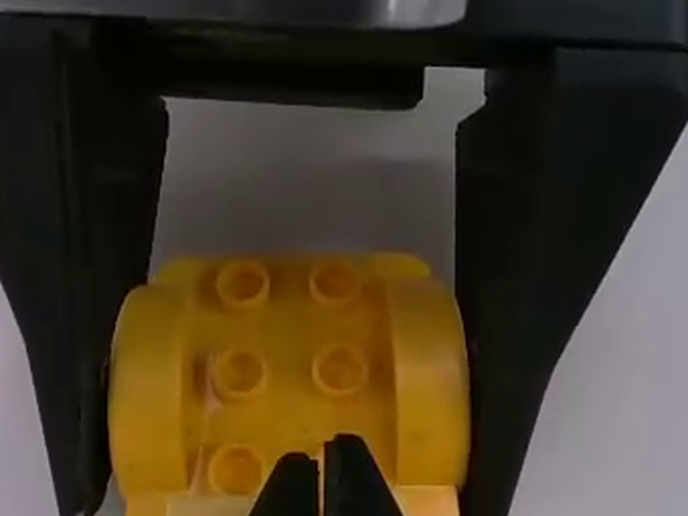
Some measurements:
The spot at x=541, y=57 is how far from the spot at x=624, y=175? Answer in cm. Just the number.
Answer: 2
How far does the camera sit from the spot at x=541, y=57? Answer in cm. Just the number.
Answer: 10
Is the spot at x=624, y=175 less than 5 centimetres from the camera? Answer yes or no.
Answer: no
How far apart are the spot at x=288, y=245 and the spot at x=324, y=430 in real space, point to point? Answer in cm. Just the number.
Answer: 6
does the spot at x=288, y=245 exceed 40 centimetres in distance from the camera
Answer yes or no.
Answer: no
